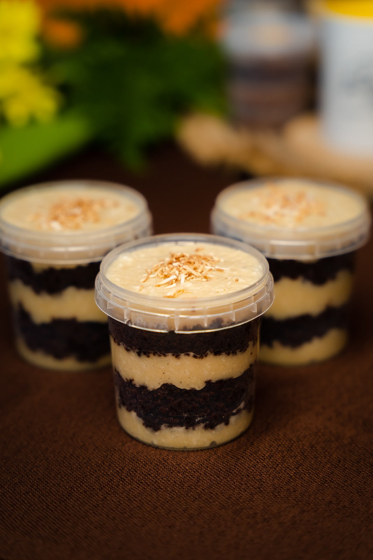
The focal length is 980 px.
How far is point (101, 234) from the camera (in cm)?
51.2
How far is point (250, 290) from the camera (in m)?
0.45
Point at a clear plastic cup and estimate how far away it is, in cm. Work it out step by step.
Location: (184, 336)
Edge pixels: (181, 233), (184, 448)
Size in pixels = sqrt((184 - 181)^2 + (448 - 233)^2) = 215 px
True size ≈ 10.0 cm
Depth = focal length * true size / size in pixels = 980 * 10.0 / 215 = 45.6 cm
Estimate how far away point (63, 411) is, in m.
0.50
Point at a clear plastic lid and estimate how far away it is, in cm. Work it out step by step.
Location: (184, 307)
Edge pixels: (95, 292), (272, 292)
Size in pixels = 272 - 95 = 177 px
True size ≈ 8.0 cm
Depth = focal length * true size / size in pixels = 980 * 8.0 / 177 = 44.3 cm
